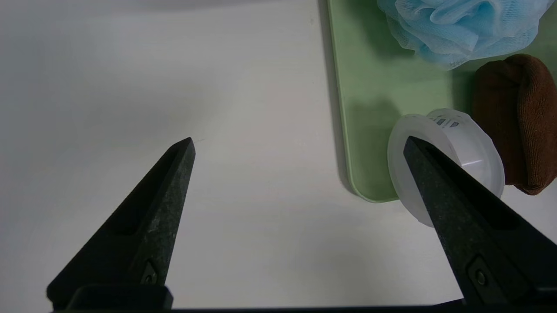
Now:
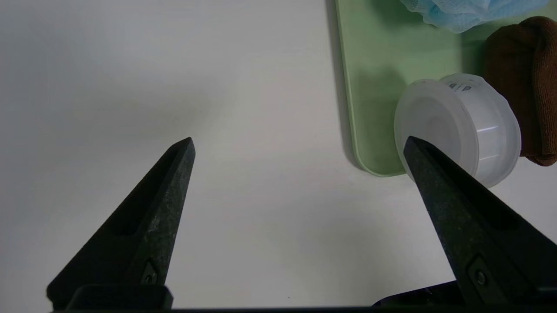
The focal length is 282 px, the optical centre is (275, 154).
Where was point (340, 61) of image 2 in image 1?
[336, 91]
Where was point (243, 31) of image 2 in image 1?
[243, 61]
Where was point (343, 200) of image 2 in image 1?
[337, 224]
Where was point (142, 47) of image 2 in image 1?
[147, 76]
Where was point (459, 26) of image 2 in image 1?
[448, 64]
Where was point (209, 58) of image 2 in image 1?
[210, 86]
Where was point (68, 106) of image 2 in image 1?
[73, 131]
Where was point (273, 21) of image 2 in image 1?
[272, 53]
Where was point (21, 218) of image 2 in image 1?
[23, 239]
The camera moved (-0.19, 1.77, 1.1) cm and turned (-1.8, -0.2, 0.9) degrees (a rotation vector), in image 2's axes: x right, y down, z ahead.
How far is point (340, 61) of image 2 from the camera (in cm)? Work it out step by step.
Match in image 1: (336, 91)
Lens distortion: small
Corrected for the turn = (336, 91) rotated by (1.8, 0.2, -0.9) degrees = (336, 81)
Shift in y = 81 - 61 = 20 px
Pixels from centre = 81 - 154 = -73 px
Depth = (focal length * move down - pixels from centre * move ahead) / shift = (282 * 1.77 - (-73) * 1.1) / 20 = (499.14 - (-80.3)) / 20 = 579.44 / 20 = 29.0 cm
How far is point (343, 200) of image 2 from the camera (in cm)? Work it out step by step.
Match in image 1: (337, 224)
Lens distortion: small
Corrected for the turn = (337, 224) rotated by (1.8, 0.2, -0.9) degrees = (339, 214)
Shift in y = 214 - 200 = 14 px
Pixels from centre = 214 - 154 = 60 px
Depth = (focal length * move down - pixels from centre * move ahead) / shift = (282 * 1.77 - 60 * 1.1) / 14 = (499.14 - 66) / 14 = 433.14 / 14 = 30.9 cm
